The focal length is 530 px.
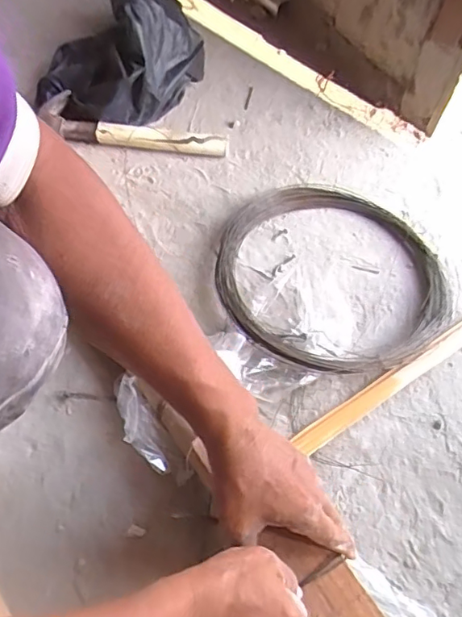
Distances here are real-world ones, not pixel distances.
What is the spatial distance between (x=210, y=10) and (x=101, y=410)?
697mm

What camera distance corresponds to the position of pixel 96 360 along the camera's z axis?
2.080 ft

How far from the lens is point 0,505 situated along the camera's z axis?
550mm

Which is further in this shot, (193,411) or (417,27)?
(417,27)

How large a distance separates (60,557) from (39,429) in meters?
0.14

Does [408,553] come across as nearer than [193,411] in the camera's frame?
No

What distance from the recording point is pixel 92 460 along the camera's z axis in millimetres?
579

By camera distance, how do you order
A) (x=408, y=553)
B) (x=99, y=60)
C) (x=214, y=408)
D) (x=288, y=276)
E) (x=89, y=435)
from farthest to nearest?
(x=99, y=60), (x=288, y=276), (x=89, y=435), (x=408, y=553), (x=214, y=408)

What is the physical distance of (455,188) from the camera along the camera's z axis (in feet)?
2.47

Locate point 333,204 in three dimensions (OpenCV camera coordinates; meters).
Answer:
(0.140, -0.139, 0.748)

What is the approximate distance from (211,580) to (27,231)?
0.25 meters

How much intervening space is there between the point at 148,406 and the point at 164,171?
1.239 feet

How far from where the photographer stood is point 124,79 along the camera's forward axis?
0.76 m

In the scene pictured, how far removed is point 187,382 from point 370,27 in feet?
2.20

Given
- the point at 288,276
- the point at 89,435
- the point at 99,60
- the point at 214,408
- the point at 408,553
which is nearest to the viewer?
the point at 214,408

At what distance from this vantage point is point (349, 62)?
0.86 metres

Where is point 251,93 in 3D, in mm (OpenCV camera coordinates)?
(31, -326, 861)

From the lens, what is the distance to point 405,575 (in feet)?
1.71

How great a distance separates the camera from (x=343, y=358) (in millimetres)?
622

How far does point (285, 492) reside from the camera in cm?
39.5

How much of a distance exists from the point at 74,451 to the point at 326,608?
1.040 feet

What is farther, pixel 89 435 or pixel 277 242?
pixel 277 242

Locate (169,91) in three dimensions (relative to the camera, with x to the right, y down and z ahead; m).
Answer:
(-0.089, -0.312, 0.819)
